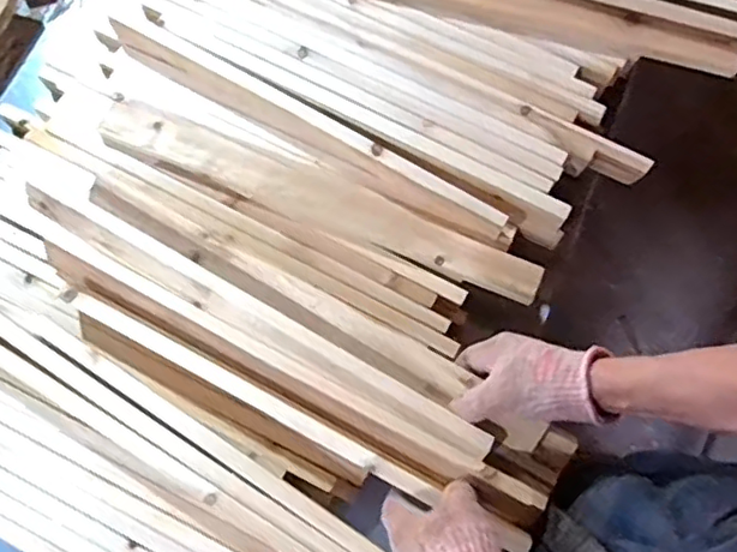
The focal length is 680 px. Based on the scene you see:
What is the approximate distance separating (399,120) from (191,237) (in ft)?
0.801

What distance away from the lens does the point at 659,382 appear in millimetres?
500

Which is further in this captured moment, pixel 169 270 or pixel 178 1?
pixel 178 1

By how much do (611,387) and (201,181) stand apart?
1.500 ft

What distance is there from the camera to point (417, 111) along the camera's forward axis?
2.339 feet

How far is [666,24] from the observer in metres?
0.720

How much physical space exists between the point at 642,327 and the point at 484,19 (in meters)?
0.915

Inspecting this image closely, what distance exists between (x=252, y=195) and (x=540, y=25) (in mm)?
361

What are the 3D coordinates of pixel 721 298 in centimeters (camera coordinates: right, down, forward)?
(77.8, 4.9, 149.6)

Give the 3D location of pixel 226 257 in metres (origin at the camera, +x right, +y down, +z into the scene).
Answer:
(-0.137, -0.018, 0.653)

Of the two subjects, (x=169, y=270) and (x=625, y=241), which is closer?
(x=169, y=270)

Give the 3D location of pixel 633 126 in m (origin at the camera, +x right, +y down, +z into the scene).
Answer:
(0.625, -0.353, 1.605)

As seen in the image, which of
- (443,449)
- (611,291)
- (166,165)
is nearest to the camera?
(443,449)

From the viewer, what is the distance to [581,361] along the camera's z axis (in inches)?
21.81

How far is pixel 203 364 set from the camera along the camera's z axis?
63.3cm

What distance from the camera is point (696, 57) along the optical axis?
0.723 meters

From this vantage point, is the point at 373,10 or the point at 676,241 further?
the point at 676,241

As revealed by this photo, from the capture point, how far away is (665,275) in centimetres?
148.2

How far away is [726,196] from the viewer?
1577 mm

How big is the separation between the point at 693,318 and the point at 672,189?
0.314 m

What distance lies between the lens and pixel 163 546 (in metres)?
0.623

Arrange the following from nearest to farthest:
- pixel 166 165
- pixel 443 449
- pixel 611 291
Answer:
pixel 443 449, pixel 166 165, pixel 611 291

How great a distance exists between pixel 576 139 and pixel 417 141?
0.548ft
